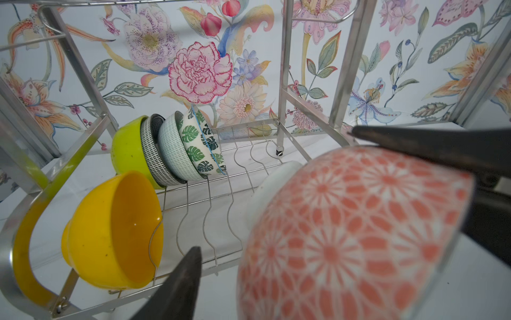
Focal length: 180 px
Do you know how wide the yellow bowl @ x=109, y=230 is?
Side to side, the width of the yellow bowl @ x=109, y=230 is about 0.087 meters.

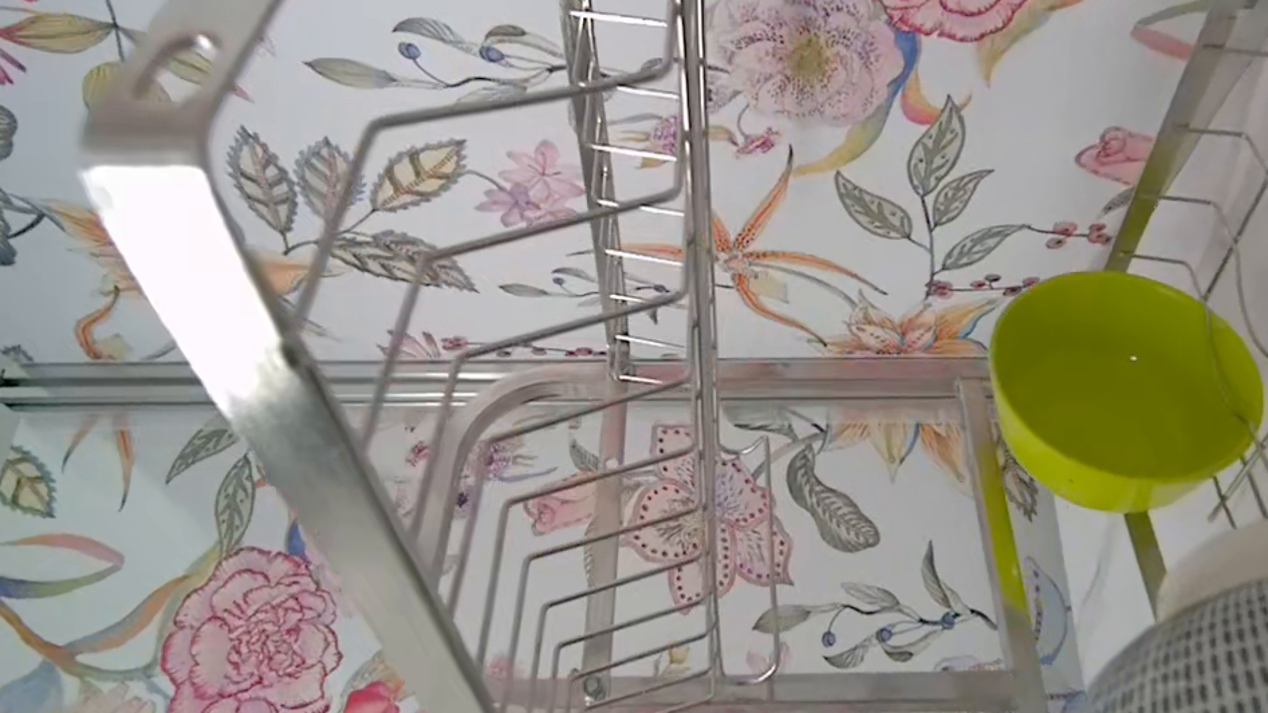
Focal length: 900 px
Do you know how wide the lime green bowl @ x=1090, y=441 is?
Side to side, the width of the lime green bowl @ x=1090, y=441 is about 0.111 meters.

